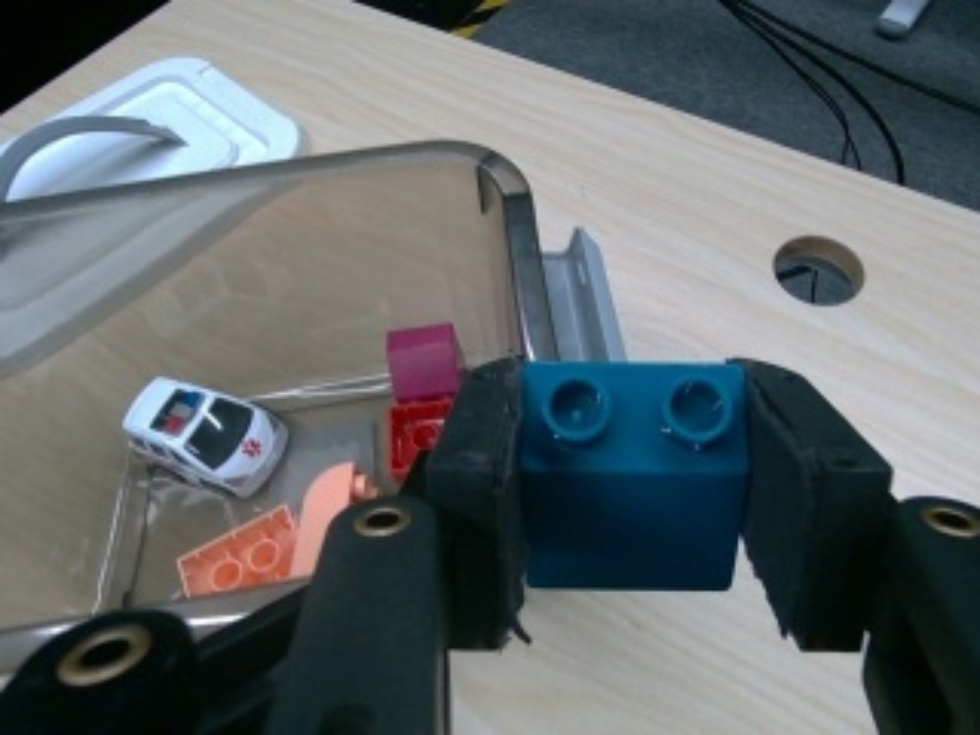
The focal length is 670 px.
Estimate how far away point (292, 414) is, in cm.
33.5
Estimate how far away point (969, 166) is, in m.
1.270
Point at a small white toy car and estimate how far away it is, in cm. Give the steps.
Position in the image: (200, 433)
Opposite edges: (133, 406), (274, 466)
Apparent size = √((274 − 133)² + (466 − 406)²) = 153 px
Real size ≈ 6.7 cm
Depth = focal length × real size / apparent size = 670 × 6.7 / 153 = 29.3 cm
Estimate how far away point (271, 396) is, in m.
0.341
